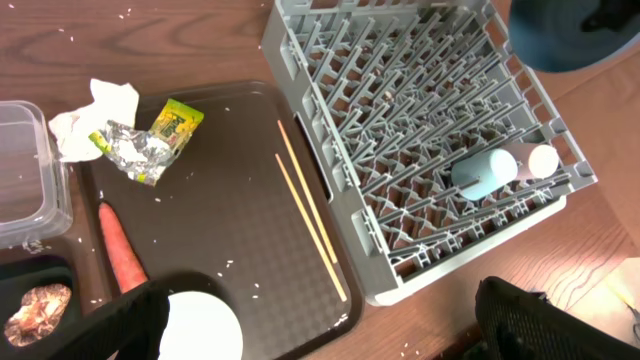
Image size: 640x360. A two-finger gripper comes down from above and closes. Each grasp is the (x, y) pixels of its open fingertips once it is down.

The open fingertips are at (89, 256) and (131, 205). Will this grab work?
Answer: No

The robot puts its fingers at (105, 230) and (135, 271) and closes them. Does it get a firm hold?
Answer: No

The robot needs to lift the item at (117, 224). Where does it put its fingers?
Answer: [[97, 271], [141, 232]]

